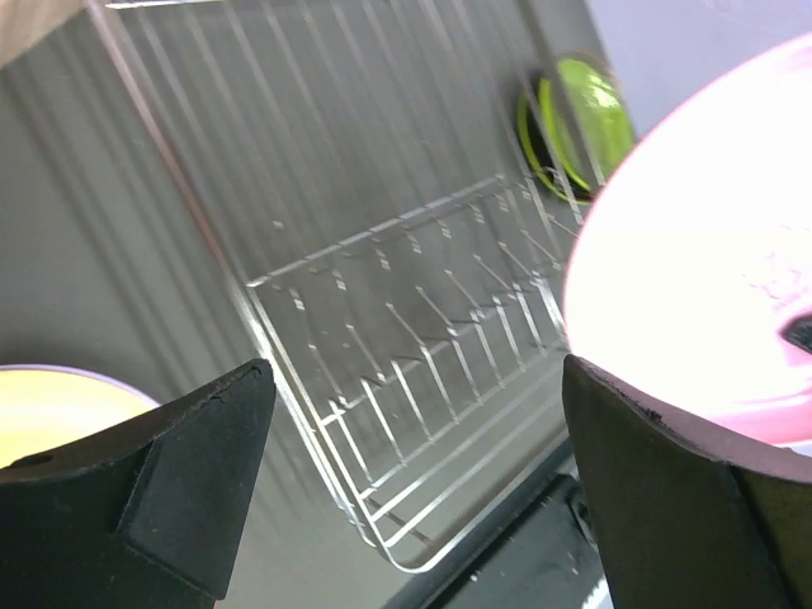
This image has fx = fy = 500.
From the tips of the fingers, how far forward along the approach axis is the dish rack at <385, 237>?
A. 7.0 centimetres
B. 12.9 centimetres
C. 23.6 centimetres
C.
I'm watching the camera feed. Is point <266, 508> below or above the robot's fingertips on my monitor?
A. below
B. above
A.
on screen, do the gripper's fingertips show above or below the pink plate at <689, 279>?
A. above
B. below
B.
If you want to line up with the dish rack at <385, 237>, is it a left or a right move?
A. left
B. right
A.
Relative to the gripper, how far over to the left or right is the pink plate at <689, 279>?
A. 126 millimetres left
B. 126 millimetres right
B.
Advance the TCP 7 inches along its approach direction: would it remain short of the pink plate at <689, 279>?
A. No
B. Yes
A.
